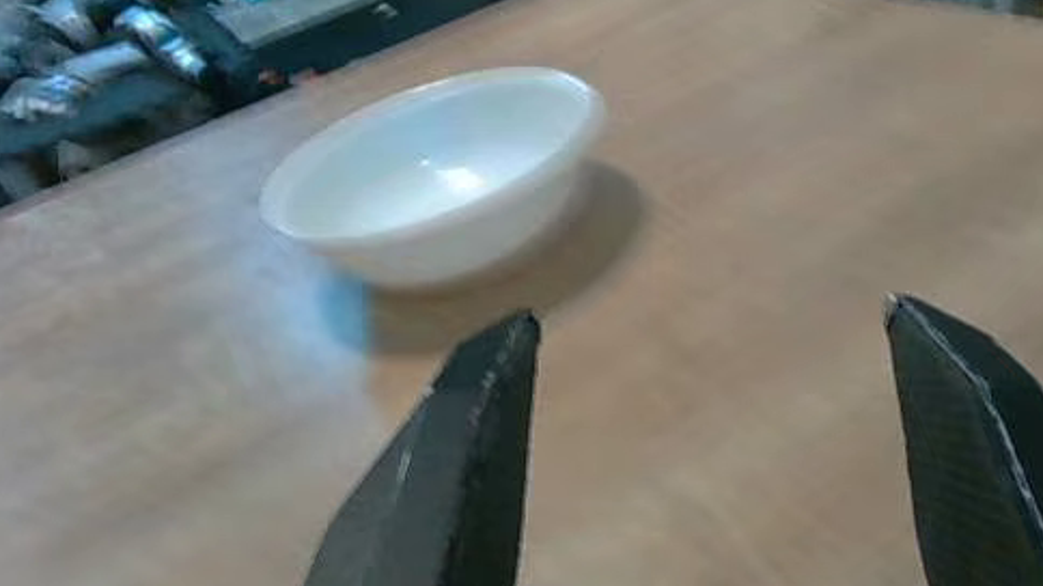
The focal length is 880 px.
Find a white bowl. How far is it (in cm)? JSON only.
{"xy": [438, 179], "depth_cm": 42.6}
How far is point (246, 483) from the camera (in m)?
0.287
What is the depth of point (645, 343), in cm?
29.9
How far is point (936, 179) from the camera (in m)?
0.342
